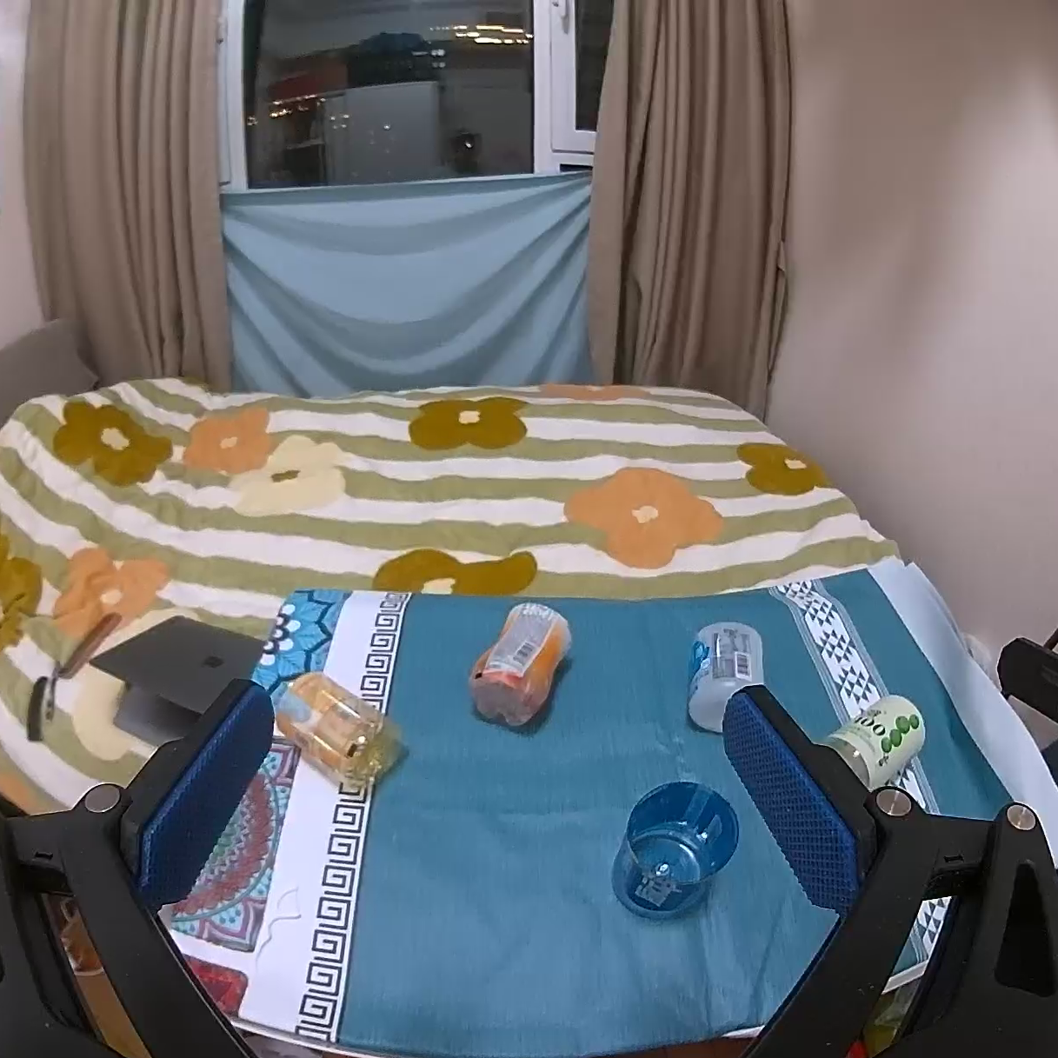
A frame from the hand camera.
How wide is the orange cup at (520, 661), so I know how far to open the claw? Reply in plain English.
In reality, the orange cup at (520, 661) is 6 centimeters wide.
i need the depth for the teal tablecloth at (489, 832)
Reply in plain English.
Relative to the camera, the teal tablecloth at (489, 832) sits at a depth of 33 centimeters.
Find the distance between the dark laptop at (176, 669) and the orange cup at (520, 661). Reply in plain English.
The estimated distance from the orange cup at (520, 661) to the dark laptop at (176, 669) is 47 centimeters.
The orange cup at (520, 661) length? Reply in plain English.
The length of the orange cup at (520, 661) is about 10 centimeters.
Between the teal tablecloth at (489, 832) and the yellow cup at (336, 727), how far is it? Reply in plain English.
The Euclidean distance from the yellow cup at (336, 727) to the teal tablecloth at (489, 832) measures 13 centimeters.
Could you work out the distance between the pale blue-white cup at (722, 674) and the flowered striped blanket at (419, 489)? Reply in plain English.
The straight-line distance between the pale blue-white cup at (722, 674) and the flowered striped blanket at (419, 489) is 74 centimeters.
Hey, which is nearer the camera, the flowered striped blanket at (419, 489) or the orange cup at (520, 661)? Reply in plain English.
In this photo, of the flowered striped blanket at (419, 489) and the orange cup at (520, 661), the one closer to the camera is the orange cup.
